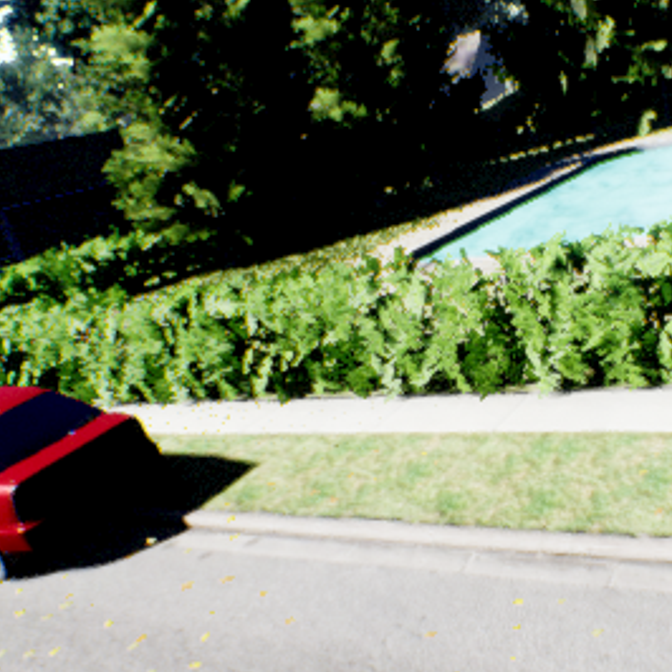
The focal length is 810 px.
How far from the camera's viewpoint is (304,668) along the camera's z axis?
243 inches

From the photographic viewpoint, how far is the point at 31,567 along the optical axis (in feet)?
31.6

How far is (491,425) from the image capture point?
30.4 ft

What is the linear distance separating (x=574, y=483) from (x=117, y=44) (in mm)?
24230

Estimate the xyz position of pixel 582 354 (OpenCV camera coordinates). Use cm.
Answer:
(295, 23, 923)

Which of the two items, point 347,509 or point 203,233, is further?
point 203,233

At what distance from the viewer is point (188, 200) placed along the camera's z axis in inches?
1182

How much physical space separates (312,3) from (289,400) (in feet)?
85.4

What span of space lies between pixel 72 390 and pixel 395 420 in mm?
9100

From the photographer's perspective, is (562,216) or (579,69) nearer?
(562,216)

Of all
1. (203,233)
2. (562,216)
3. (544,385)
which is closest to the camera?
(544,385)

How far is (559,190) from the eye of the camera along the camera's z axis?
3116 centimetres

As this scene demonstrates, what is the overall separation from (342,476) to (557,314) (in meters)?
3.13

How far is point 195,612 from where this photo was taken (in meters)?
7.51

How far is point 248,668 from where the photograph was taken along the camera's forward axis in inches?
252

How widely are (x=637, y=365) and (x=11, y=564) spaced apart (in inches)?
282

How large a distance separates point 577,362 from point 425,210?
2268cm

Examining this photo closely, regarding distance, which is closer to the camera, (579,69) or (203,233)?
(203,233)

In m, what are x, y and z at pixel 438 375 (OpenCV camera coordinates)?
(1.58, 0.61, 11.93)

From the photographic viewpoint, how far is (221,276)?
27752 mm

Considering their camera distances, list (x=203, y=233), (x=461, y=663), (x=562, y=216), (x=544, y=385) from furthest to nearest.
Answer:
(x=562, y=216) > (x=203, y=233) > (x=544, y=385) > (x=461, y=663)

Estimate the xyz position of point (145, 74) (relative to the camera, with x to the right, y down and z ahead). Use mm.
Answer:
(-5420, -7853, 27129)

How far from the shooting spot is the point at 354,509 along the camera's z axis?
8257 millimetres
